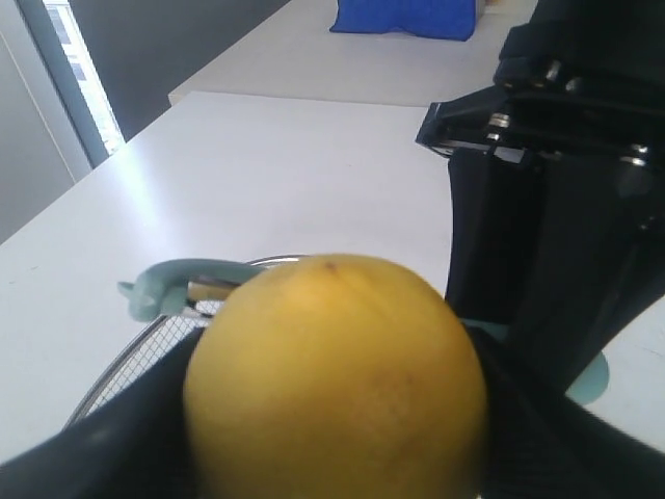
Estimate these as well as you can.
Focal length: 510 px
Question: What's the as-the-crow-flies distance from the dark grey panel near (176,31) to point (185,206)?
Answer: 59.3 centimeters

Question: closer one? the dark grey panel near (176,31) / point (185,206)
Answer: point (185,206)

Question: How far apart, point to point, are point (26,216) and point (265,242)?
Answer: 55.9 centimeters

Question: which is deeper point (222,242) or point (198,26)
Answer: point (198,26)

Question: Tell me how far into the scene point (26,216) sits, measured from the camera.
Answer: 89.3 centimeters

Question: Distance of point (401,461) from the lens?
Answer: 7.5 centimeters

